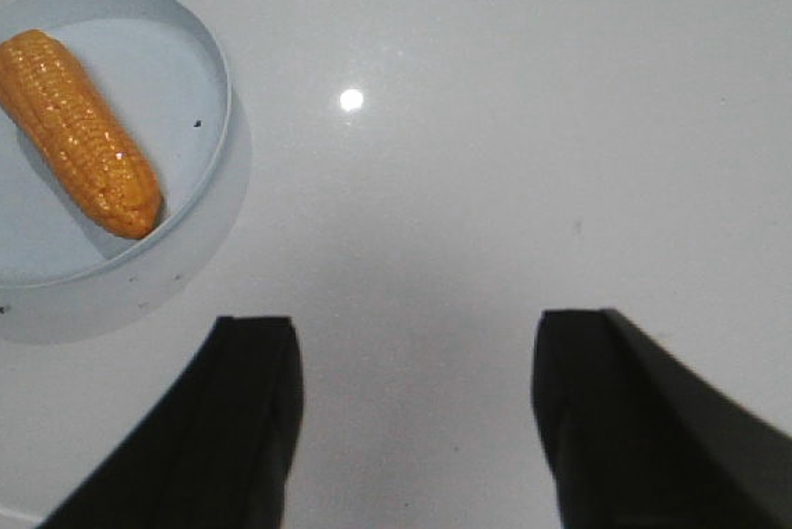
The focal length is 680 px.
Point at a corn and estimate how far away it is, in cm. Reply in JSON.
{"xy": [38, 81], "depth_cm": 34.6}
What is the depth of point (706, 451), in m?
0.074
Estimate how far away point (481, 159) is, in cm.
36.1
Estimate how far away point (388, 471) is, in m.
0.302
